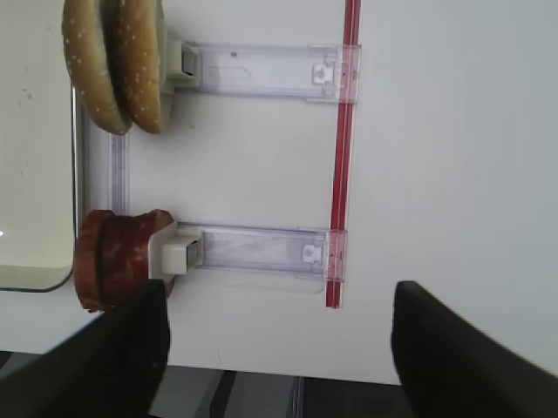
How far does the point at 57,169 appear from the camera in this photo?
1.040 feet

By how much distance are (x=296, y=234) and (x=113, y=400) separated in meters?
0.233

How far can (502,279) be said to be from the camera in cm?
30.9

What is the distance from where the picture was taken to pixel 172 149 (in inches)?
12.26

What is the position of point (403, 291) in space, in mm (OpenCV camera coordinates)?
(31, 24, 109)

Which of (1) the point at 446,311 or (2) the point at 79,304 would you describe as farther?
(2) the point at 79,304

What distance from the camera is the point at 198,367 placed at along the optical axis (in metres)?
0.337

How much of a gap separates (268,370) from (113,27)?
25.9 cm

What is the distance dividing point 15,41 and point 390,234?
0.996ft

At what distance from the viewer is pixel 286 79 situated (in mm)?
300

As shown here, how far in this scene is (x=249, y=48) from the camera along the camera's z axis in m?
0.299

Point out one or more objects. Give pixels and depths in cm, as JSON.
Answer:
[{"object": "meat patties", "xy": [119, 258], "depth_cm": 26.5}]

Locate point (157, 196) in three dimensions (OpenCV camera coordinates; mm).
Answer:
(-92, 0, 316)

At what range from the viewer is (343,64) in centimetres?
29.7

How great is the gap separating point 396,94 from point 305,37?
75mm

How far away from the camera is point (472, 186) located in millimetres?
302

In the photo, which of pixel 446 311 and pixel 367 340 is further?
pixel 367 340
